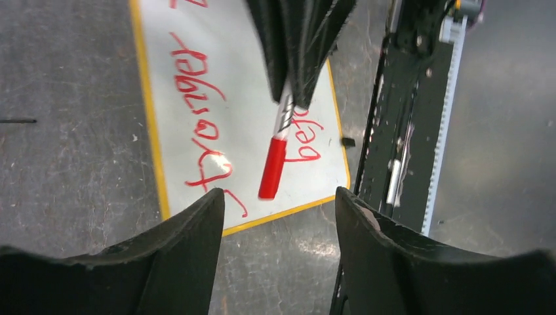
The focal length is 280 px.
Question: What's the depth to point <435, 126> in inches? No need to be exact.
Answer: The camera is separated from point <435, 126> by 18 in.

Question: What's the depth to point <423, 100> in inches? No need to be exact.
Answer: The camera is separated from point <423, 100> by 18 in.

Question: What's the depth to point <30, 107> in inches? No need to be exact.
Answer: The camera is separated from point <30, 107> by 17 in.

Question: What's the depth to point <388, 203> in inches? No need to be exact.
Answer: The camera is separated from point <388, 203> by 18 in.

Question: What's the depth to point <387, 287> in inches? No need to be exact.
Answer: The camera is separated from point <387, 287> by 3 in.

